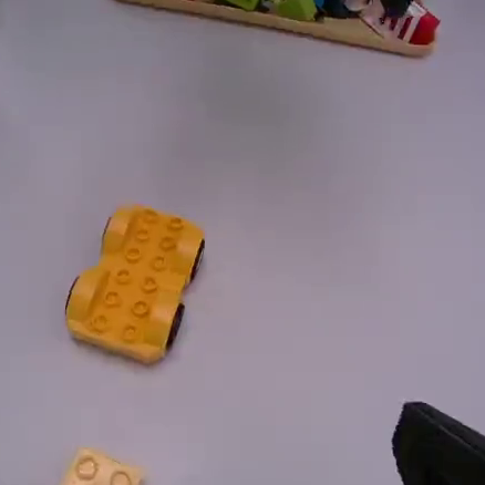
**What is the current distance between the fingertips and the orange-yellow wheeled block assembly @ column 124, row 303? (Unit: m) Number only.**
0.148

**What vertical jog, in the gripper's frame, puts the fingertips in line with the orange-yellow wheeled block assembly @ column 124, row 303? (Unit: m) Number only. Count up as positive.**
-0.047

